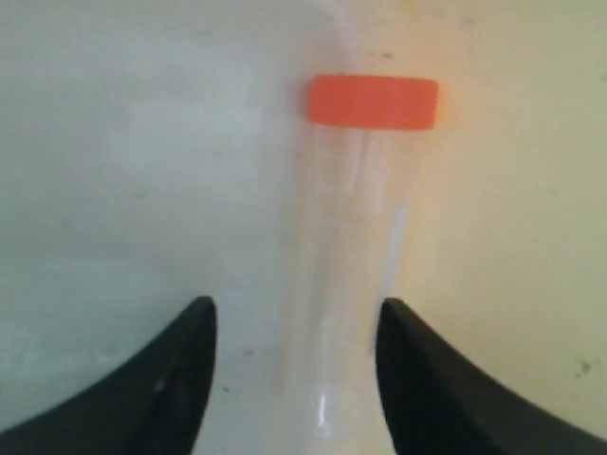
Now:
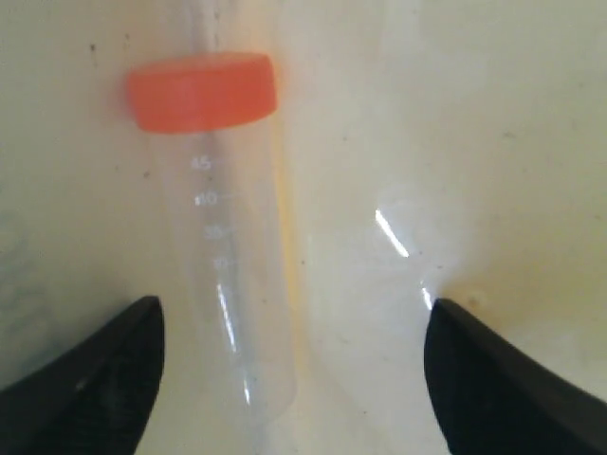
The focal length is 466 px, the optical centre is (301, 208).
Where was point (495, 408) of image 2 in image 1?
on the gripper
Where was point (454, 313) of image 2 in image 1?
on the gripper
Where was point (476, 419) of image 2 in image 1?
on the gripper
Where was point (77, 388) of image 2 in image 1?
on the gripper
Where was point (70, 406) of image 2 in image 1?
on the gripper
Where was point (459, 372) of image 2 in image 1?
on the gripper
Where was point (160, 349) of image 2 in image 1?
on the gripper
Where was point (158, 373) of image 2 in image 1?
on the gripper
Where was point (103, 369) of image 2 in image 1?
on the gripper
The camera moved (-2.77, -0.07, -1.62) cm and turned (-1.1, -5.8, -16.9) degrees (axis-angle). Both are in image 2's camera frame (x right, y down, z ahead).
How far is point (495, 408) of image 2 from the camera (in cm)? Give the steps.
Same point in image 1: it moves with the camera, so can't triangulate
Estimated depth ~ 8.5 cm
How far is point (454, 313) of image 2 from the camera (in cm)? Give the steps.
Same point in image 1: it moves with the camera, so can't triangulate
Estimated depth ~ 10.7 cm
